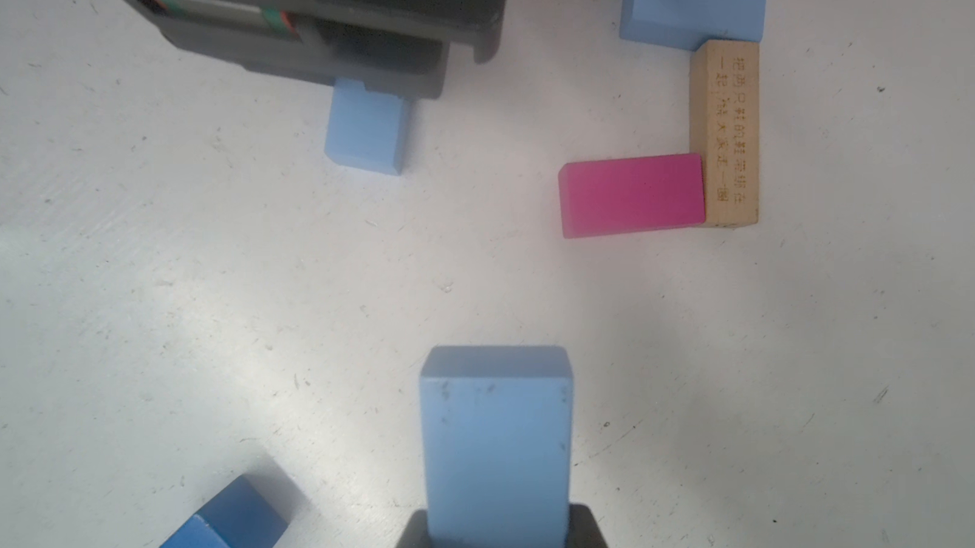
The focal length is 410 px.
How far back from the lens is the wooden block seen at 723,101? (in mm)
Approximately 173 millimetres
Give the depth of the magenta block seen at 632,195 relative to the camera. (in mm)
Approximately 167 millimetres
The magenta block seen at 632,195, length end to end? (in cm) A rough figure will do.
Approximately 6 centimetres
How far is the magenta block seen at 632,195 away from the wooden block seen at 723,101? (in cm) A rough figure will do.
Approximately 6 centimetres
